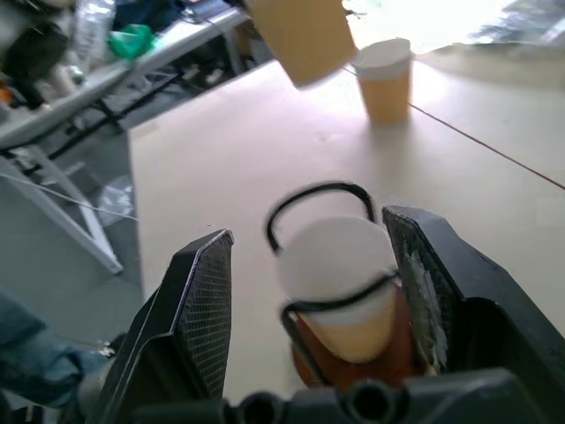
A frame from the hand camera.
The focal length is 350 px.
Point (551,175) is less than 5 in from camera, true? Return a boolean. false
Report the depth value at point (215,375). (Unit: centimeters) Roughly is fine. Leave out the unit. 7
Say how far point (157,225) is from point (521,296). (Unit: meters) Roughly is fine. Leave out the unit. 0.43
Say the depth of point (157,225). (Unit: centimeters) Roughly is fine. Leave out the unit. 44
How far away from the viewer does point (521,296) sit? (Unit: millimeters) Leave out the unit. 62
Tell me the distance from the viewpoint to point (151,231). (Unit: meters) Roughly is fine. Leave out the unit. 0.43
